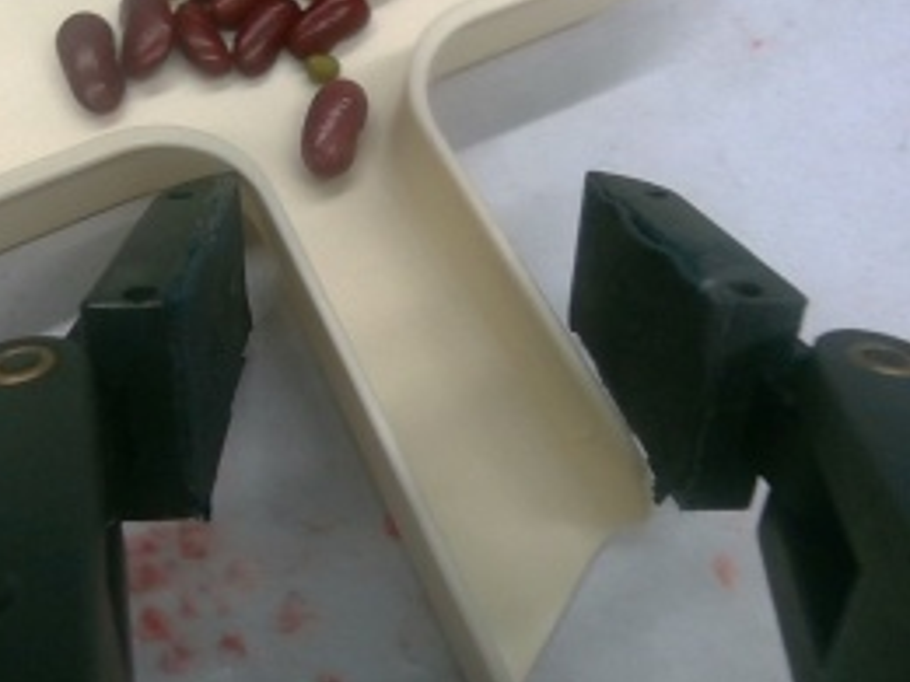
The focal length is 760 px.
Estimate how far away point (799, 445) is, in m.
0.069
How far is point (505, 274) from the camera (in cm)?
11.6
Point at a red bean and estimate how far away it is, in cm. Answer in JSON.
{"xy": [85, 33], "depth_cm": 11.8}
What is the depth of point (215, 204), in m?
0.090
